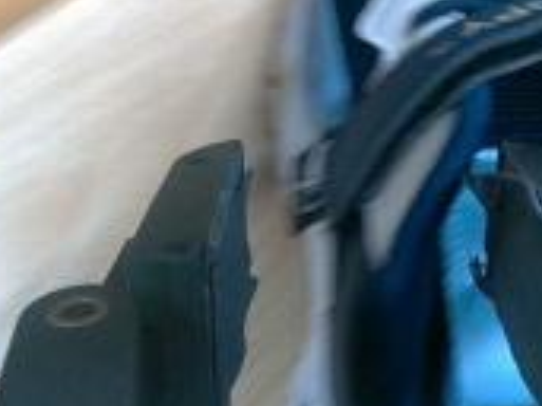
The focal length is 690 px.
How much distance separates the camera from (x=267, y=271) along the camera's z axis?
0.194 meters

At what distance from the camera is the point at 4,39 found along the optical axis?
0.695 feet

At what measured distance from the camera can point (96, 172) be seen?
201mm

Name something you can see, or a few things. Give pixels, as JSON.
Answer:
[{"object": "strap", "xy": [537, 52]}]

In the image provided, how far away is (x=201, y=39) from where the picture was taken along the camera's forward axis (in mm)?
215

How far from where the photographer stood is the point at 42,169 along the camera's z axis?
0.657 ft

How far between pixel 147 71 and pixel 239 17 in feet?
0.111

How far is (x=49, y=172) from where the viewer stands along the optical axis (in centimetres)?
20.0

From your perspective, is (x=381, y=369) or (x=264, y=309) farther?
(x=264, y=309)

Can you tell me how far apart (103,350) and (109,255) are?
4.95 inches

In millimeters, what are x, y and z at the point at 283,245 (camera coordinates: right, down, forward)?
(4, 12, 196)

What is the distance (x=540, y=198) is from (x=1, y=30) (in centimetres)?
17.2

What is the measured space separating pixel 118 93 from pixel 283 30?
0.179ft

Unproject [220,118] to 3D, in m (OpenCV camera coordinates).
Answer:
(-0.015, -0.025, 0.207)

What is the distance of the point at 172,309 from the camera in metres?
0.080

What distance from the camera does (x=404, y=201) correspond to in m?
0.107
